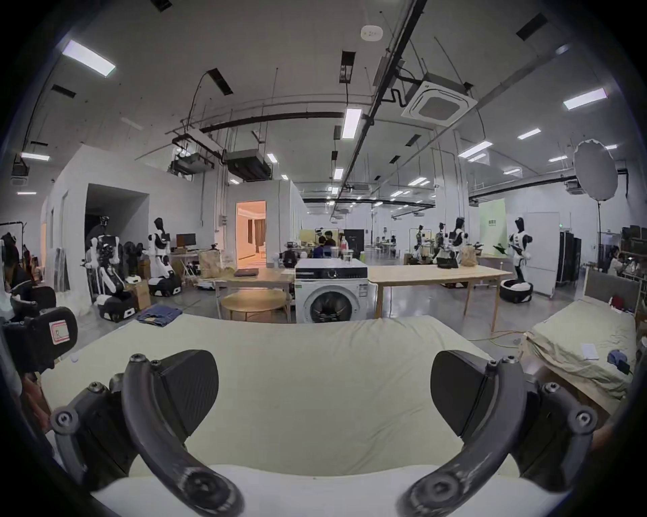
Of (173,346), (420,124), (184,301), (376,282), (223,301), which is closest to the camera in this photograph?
(173,346)

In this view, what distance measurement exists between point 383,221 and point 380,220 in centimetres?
14.0

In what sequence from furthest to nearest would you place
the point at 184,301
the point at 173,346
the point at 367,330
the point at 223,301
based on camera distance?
the point at 184,301, the point at 223,301, the point at 367,330, the point at 173,346

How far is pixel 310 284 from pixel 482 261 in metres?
4.352

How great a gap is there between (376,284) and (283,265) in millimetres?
1773

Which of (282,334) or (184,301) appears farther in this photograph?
(184,301)

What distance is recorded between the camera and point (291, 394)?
1.704 ft

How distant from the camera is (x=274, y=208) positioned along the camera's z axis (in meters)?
6.204

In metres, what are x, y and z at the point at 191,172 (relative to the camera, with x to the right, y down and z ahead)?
(-4.264, -2.795, 4.811)

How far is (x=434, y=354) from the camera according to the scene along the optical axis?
69.0cm

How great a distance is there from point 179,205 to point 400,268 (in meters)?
5.922

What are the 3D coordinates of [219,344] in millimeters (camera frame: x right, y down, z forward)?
(-508, 415, 785)

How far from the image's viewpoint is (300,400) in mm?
495

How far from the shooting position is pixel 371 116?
10.440 feet

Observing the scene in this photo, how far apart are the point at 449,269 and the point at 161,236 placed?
4713mm

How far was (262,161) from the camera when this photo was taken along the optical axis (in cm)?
505.1

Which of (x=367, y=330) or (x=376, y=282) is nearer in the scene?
(x=367, y=330)

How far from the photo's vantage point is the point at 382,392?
516 mm

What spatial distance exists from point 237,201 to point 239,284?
18.147 ft

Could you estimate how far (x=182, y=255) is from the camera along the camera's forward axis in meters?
3.758

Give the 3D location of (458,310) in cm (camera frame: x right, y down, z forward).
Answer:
(204.5, 79.2, 238.7)

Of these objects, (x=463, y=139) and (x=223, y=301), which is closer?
(x=223, y=301)

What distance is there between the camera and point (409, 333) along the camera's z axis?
2.974 ft
